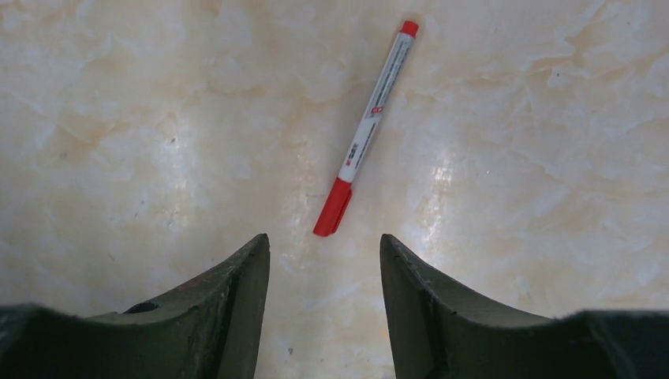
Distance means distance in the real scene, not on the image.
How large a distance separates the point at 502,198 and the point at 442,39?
0.106 meters

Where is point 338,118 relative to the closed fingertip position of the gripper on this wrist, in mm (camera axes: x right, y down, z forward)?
(6, -67, 68)

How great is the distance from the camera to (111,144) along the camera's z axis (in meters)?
0.239

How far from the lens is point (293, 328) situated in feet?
0.860

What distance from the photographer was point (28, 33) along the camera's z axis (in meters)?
0.224

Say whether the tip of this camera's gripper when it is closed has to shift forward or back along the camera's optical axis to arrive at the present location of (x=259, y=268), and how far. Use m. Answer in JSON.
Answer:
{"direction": "back", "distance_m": 0.034}

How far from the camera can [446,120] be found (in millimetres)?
210

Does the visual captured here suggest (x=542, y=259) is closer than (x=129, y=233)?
Yes

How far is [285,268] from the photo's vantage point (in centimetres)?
24.9

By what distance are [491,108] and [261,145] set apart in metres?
0.146

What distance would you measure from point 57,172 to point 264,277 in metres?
0.222

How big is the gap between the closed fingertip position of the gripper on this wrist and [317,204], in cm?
8.6

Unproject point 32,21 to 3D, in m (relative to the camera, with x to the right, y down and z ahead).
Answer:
(-0.198, -0.112, 0.222)

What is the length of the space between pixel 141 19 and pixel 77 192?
135 mm

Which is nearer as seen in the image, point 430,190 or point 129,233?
point 430,190

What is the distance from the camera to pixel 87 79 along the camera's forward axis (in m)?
0.228

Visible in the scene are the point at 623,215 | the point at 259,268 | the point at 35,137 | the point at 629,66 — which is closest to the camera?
the point at 259,268

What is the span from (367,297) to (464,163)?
0.116 metres

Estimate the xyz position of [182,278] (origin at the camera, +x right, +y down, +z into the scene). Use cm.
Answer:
(-11.7, 6.6, 26.1)

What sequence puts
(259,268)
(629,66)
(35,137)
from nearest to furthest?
(259,268), (629,66), (35,137)

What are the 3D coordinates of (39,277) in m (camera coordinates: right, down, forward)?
(-0.242, 0.070, 0.276)

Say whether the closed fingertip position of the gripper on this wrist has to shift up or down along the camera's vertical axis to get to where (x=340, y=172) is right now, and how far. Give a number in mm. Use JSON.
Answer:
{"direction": "up", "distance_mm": 33}

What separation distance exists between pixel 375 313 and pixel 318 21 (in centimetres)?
20.1

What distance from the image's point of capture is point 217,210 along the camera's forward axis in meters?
0.243

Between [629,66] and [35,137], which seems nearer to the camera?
[629,66]

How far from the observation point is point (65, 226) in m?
0.260

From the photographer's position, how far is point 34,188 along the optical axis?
0.254 meters
